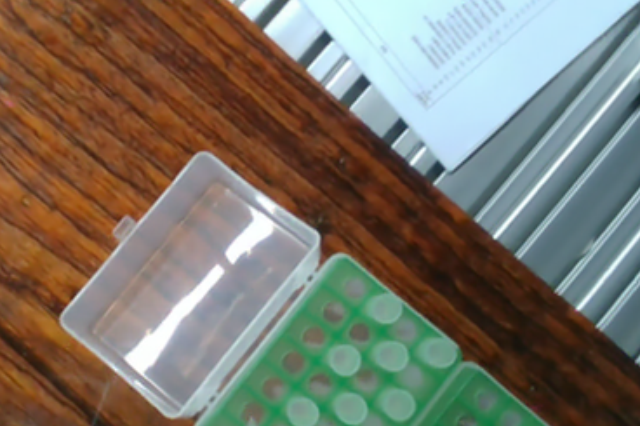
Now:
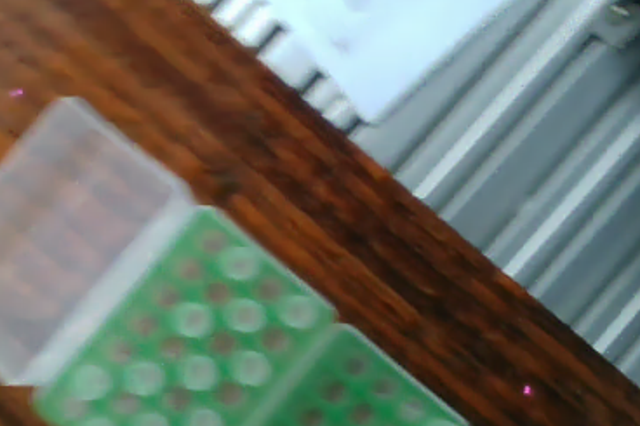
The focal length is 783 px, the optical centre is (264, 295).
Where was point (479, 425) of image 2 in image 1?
out of view
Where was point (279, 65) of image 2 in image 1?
[367, 115]
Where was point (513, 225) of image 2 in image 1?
[580, 264]
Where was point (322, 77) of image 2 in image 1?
[406, 127]
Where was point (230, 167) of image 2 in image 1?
[322, 209]
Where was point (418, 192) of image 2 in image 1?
[495, 233]
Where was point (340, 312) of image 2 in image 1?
hidden
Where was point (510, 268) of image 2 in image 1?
[579, 305]
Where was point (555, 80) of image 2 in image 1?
[617, 133]
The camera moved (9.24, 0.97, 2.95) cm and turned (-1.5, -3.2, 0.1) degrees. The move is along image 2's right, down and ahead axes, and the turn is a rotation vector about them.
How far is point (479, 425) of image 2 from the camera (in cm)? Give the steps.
Match in image 1: out of view, so can't triangulate
Depth by eye ≈ 51.3 cm
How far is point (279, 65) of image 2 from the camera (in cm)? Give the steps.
Match in image 1: (367, 115)
Lens distortion: small
Corrected for the turn = (367, 115) rotated by (1.5, 3.2, -0.1) degrees = (412, 91)
Disparity in x = 412 - 279 = 133 px
Pixels from centre = 412 - 264 = 148 px
Depth = (focal length · move right - pixels from centre · move ahead) / disparity = (783 · 9.24 - 148 · 2.95) / 133 = (7234.92 - 436.6) / 133 = 6798.32 / 133 = 51.1 cm
